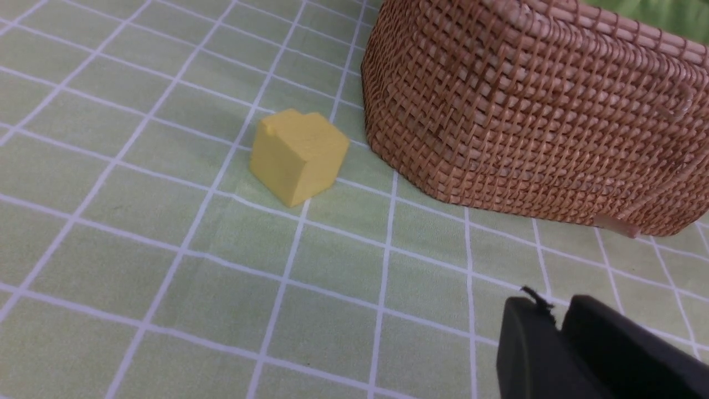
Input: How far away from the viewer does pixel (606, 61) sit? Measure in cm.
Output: 24.3cm
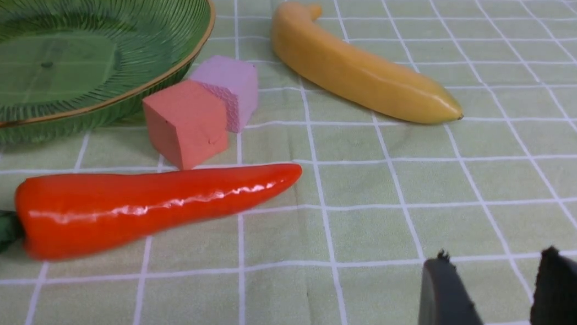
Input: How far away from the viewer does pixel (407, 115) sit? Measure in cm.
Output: 33.6cm
